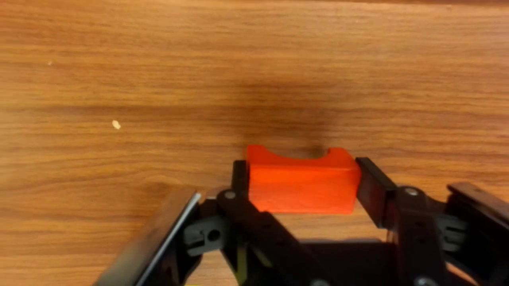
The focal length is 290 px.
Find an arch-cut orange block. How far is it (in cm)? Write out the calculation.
Location: (299, 186)
Opposite edges: (301, 213), (303, 160)
Size in pixels = √((303 - 301)² + (213 - 160)²) = 53 px
True size ≈ 2.9 cm
Distance from the camera = focal length × true size / size in pixels = 290 × 2.9 / 53 = 15.9 cm
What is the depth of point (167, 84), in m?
0.171
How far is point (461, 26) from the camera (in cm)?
16.8
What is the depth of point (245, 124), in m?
0.182
